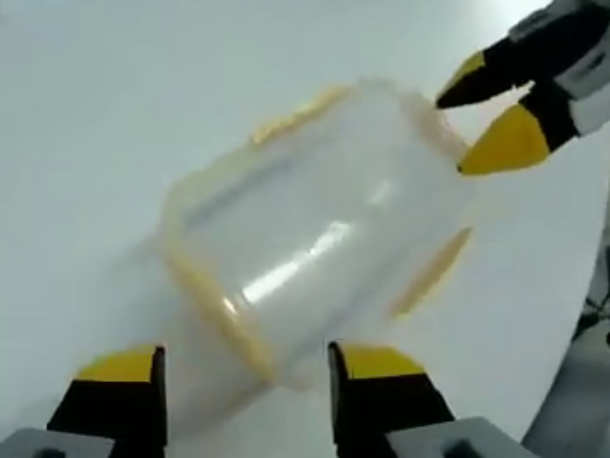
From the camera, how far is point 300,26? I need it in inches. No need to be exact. About 12 inches.
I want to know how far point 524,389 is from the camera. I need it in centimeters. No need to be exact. About 27 centimeters.
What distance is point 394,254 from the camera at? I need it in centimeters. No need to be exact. About 26 centimeters.
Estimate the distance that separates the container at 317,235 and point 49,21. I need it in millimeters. About 285 millimeters.
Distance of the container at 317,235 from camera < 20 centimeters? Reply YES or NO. NO.
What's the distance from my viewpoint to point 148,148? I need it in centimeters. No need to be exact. About 22 centimeters.
